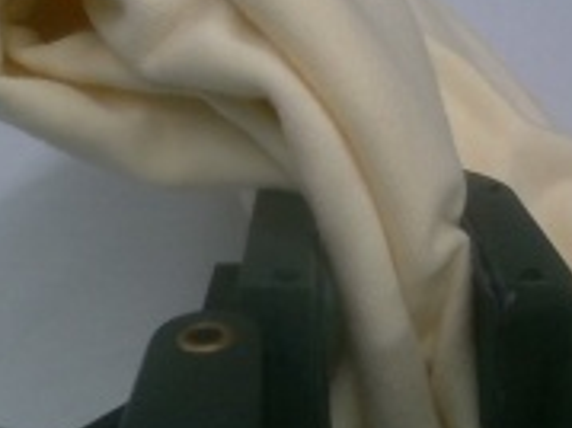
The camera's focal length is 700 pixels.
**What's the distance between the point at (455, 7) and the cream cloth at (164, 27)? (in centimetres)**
Approx. 19.6 centimetres.

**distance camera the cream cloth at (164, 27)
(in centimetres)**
Approx. 8.8 centimetres.

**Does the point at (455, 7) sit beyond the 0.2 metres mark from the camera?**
Yes.

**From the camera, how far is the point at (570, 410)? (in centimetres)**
Approx. 7.4 centimetres.

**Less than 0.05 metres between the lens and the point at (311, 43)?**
No.

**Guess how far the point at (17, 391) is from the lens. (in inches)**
Approx. 6.3 inches.

